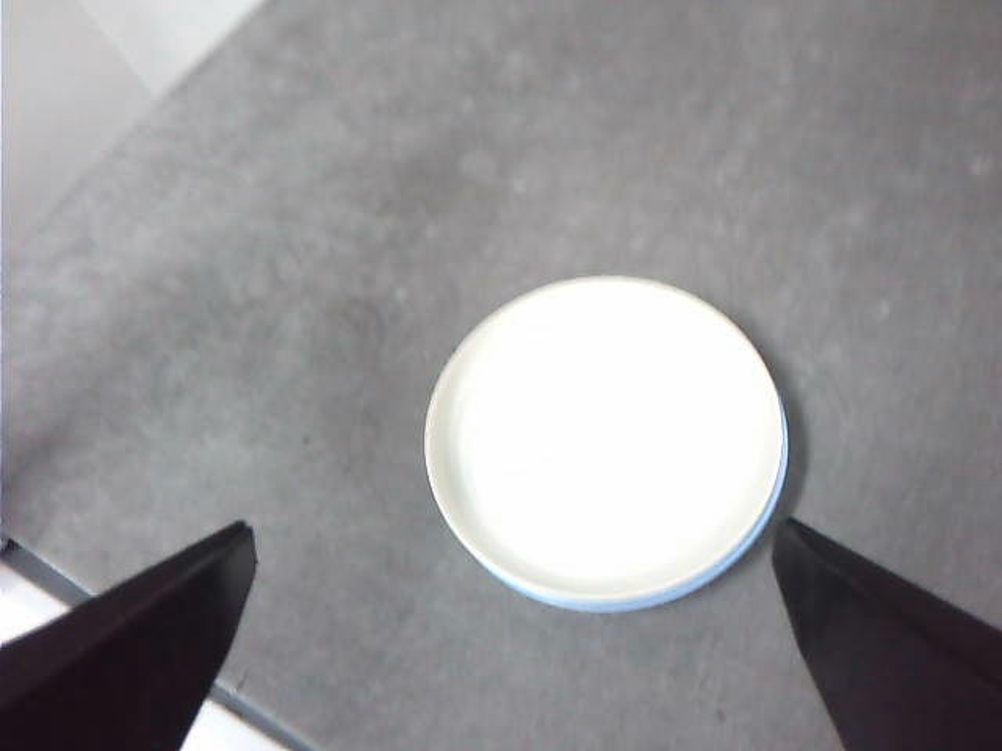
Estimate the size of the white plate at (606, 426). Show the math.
Real size ≈ 20.1 cm
Edges: (449, 522), (764, 364)
Size in pixels = √((764 − 449)² + (522 − 364)²) = 352 px
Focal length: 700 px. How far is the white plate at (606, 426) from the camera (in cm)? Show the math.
Depth = focal length × real size ÷ size in pixels = 700 × 20.1 ÷ 352 = 40.0 cm
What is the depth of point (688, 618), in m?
0.37
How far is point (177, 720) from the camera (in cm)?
10.0
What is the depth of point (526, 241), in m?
0.54
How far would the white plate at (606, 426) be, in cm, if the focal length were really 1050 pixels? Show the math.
Depth = focal length × real size ÷ size in pixels = 1050 × 20.1 ÷ 352 = 60.0 cm
